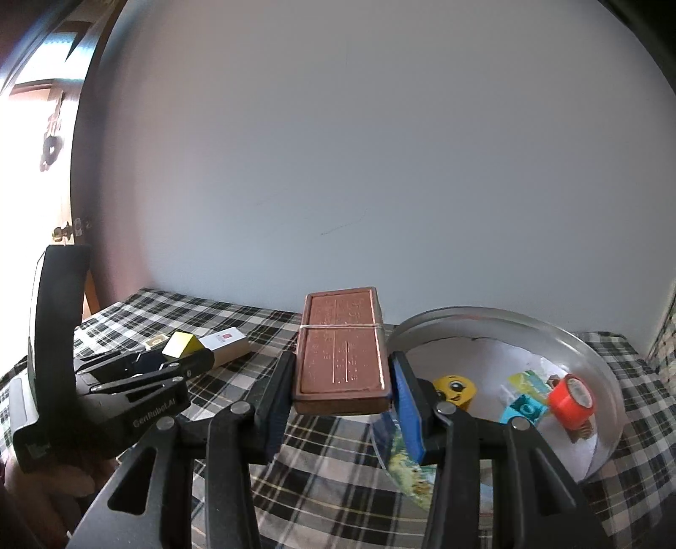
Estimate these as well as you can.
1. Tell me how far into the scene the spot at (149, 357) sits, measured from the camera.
approx. 16.2 cm
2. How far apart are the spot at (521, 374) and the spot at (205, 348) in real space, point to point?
approx. 31.4 cm
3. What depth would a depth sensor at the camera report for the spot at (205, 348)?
approx. 18.8 cm
